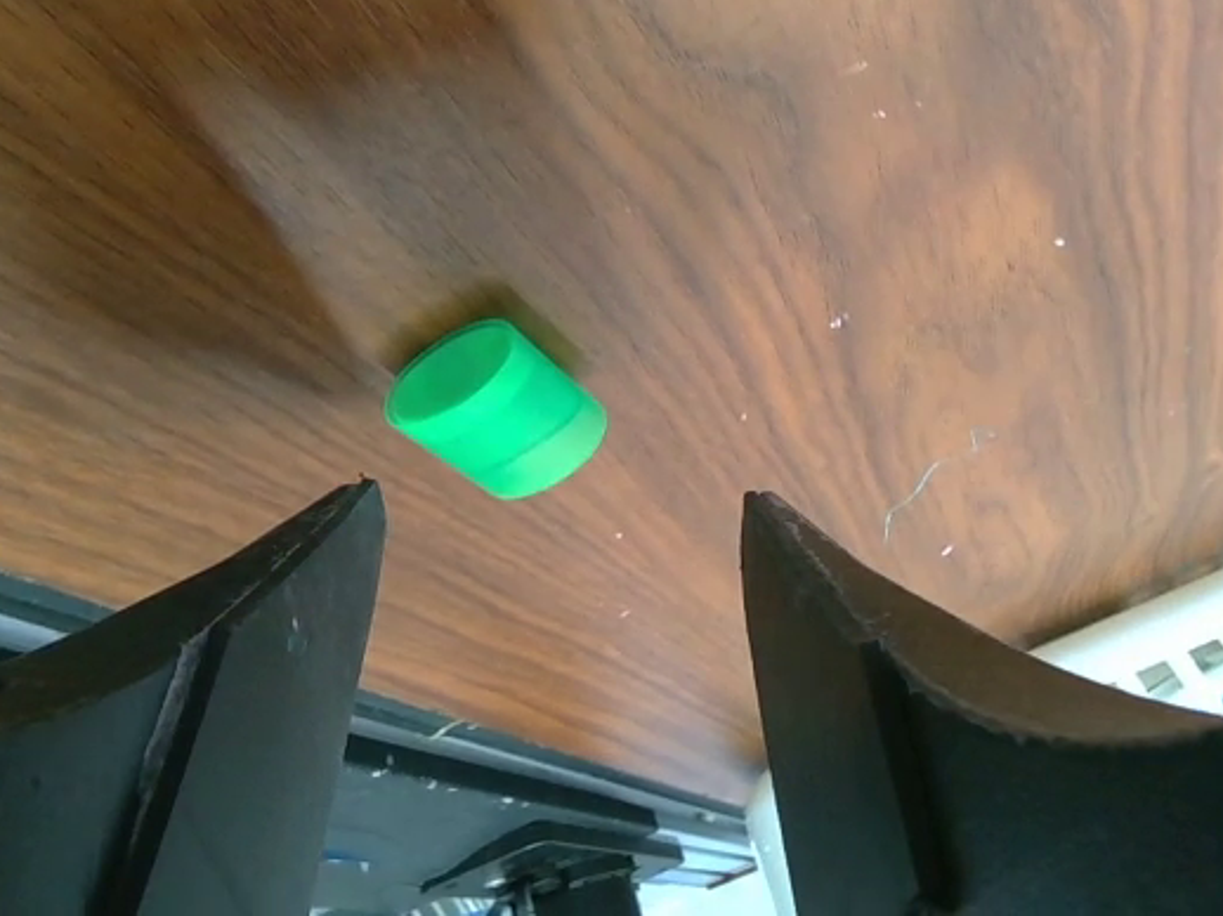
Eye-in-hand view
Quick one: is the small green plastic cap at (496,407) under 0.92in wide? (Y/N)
N
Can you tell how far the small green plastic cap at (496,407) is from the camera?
roughly 5.8in
